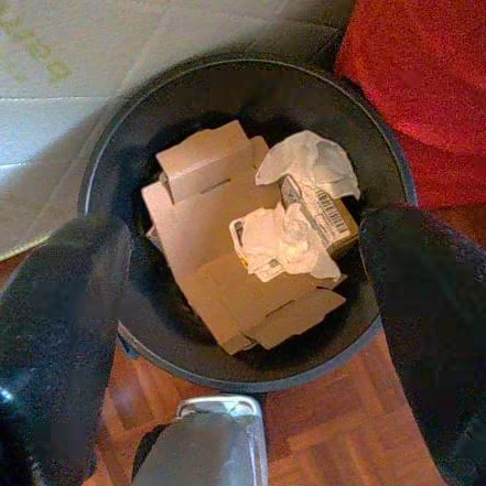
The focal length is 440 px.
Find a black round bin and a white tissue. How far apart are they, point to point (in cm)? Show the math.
Black round bin: at (278, 98), depth ≈ 45.2 cm
White tissue: at (319, 164), depth ≈ 48.3 cm
Gap across the image ≈ 7.7 cm
Depth gap = 48.3 - 45.2 = 3.1 cm
Straight-line distance = √(gap across the image² + depth gap²) = √(7.7² + 3.1²) = 8.3 cm
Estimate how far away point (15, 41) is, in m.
0.281
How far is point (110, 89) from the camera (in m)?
0.384
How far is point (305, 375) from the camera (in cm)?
37.0
